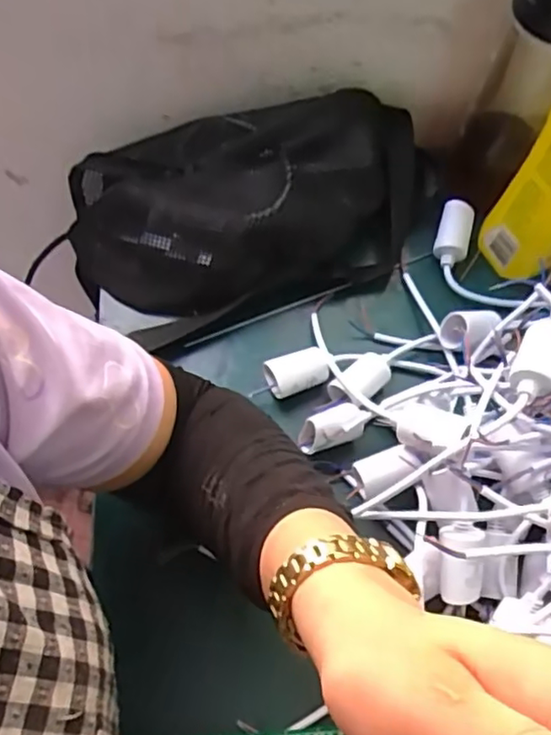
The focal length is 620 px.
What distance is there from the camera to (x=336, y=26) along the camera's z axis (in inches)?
20.43

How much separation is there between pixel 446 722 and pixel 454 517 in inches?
9.19

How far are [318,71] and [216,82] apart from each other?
8.7cm

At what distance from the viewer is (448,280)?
1.772 feet

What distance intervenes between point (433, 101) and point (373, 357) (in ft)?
0.805

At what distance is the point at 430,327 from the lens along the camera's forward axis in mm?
504

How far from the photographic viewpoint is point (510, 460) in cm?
38.5

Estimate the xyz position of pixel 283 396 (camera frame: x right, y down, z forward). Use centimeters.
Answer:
(0.6, 2.4, 47.3)

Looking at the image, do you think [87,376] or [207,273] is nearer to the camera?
[87,376]

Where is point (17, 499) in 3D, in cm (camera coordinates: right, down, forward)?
(-11.0, 5.7, 25.8)

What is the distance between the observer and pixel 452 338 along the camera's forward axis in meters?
0.481

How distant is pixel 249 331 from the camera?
0.516 metres

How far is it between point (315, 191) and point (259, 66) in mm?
121

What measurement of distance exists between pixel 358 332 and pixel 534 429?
0.573 feet

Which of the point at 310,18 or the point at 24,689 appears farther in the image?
the point at 310,18

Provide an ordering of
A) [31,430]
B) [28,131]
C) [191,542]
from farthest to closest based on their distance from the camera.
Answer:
[28,131], [191,542], [31,430]

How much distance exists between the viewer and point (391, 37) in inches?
20.88

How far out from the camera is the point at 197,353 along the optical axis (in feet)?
1.655

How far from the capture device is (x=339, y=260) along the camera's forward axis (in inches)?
20.70

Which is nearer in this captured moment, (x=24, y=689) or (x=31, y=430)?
(x=24, y=689)

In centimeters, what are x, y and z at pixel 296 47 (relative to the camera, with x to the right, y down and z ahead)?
(1.6, -25.6, 53.3)

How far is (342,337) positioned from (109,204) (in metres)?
0.223

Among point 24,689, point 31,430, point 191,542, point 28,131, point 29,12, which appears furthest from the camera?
point 28,131
